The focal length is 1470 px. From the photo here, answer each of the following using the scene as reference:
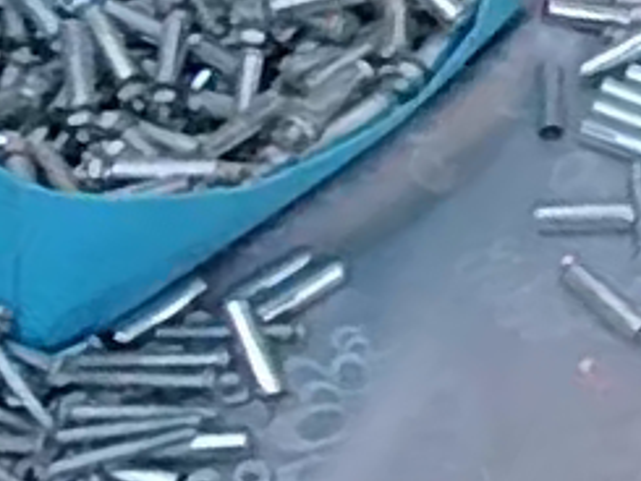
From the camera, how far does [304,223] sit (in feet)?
1.94

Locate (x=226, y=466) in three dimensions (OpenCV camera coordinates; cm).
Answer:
(-3.3, 8.0, 53.1)

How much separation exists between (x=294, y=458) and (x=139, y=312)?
8.4 cm

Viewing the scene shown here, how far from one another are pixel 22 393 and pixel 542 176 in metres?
0.22

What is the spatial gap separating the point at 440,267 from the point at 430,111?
8.0 cm

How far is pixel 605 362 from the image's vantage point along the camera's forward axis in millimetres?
545

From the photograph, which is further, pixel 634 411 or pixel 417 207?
pixel 417 207

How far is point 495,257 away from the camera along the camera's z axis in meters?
0.58

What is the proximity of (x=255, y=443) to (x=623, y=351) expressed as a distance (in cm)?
14.0

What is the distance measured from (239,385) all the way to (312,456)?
4.0cm

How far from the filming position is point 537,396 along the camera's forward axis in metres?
0.54

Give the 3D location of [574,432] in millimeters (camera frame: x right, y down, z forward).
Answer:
(91, 69, 528)

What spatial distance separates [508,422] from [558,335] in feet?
0.14

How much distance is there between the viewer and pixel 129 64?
62.4cm

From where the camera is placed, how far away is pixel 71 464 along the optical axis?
52.5 cm

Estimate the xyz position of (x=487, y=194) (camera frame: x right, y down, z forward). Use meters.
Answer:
(0.069, -0.019, 0.602)

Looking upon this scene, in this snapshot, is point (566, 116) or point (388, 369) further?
point (566, 116)

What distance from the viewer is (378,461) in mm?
531

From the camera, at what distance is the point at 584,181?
598mm

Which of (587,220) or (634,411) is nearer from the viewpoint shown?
(634,411)

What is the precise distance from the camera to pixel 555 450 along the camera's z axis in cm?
52.4
